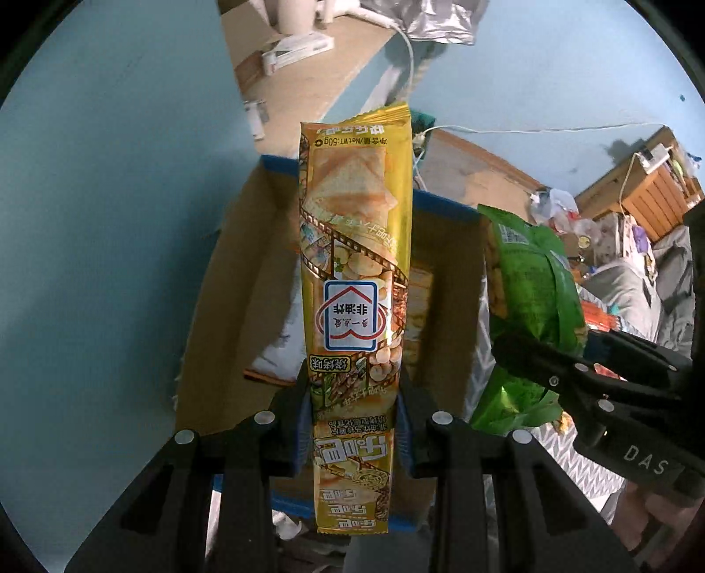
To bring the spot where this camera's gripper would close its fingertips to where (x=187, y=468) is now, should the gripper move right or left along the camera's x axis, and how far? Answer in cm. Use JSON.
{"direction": "left", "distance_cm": 4.3}

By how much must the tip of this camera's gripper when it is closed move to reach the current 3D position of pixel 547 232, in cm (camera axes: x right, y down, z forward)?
(12.2, -7.4, 0.2)

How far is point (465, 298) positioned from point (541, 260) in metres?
0.121

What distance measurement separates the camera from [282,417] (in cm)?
7.9

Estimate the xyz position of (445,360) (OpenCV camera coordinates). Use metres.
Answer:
(0.089, 0.061, 0.239)

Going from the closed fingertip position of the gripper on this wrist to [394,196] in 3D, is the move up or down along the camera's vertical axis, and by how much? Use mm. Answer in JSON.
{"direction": "up", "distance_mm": 67}

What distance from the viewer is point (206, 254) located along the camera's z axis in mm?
276

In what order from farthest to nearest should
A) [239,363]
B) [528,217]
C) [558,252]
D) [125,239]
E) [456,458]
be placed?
[528,217]
[239,363]
[125,239]
[558,252]
[456,458]

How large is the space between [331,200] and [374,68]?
2.734 ft

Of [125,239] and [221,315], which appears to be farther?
[221,315]

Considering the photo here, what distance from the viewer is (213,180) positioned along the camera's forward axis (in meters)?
0.232

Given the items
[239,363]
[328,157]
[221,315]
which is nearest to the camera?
[328,157]

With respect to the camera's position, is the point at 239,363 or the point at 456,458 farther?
the point at 239,363

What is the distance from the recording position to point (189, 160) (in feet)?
0.604

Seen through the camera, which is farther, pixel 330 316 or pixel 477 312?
pixel 477 312

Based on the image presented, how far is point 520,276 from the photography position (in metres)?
0.113

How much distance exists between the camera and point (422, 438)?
0.231ft

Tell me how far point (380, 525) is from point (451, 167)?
1.423 m

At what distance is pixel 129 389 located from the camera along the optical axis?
0.194 metres

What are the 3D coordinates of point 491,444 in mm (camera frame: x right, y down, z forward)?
(43, 46, 65)

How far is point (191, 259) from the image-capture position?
250 mm

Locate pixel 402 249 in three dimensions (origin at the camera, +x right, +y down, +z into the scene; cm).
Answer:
(1.7, -1.5, 8.5)

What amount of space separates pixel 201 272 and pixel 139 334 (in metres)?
0.105

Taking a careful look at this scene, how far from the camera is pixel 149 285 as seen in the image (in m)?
0.197

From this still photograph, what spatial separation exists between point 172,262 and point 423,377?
0.284 meters

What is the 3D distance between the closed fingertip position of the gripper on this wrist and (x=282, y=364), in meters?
0.141

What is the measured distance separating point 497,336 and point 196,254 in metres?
0.283
